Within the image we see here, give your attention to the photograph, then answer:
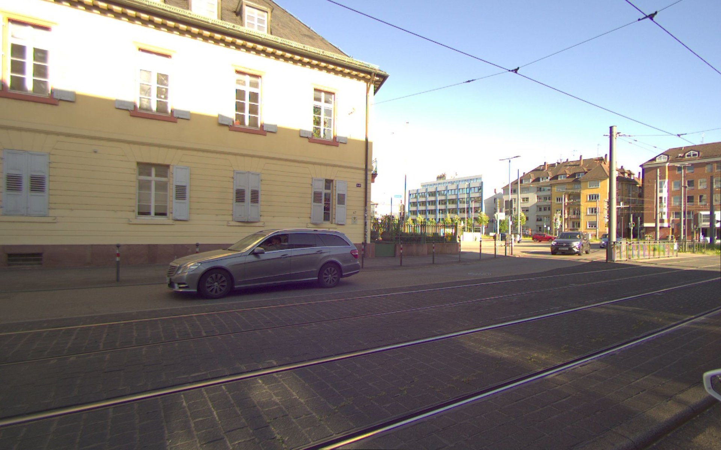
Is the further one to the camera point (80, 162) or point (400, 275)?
point (80, 162)

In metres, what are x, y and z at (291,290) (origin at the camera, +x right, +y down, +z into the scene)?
(-1.73, 1.46, 8.99)

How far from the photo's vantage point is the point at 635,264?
15.1 metres

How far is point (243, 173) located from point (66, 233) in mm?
6305

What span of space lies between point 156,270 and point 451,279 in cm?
929

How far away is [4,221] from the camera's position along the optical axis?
11.7 meters

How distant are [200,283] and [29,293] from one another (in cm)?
366

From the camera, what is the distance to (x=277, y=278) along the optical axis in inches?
348

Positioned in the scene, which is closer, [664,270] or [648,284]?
[648,284]

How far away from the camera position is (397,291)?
27.2 ft

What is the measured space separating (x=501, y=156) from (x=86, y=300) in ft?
125

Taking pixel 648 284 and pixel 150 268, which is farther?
pixel 150 268

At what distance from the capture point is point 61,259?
40.8 feet

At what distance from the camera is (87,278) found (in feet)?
33.2

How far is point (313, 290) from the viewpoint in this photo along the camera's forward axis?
29.5 feet

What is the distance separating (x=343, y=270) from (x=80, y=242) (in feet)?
31.4

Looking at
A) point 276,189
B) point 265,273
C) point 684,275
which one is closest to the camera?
point 265,273

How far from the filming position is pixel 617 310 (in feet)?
21.6

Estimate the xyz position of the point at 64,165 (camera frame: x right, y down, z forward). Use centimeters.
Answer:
(-1008, -203, 1247)

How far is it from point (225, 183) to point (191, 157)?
157cm

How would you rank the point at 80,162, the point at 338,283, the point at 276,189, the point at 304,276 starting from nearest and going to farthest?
the point at 304,276 → the point at 338,283 → the point at 80,162 → the point at 276,189

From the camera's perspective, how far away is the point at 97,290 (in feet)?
28.3

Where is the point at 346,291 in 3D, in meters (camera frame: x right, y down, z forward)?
(-0.37, 1.37, 8.31)
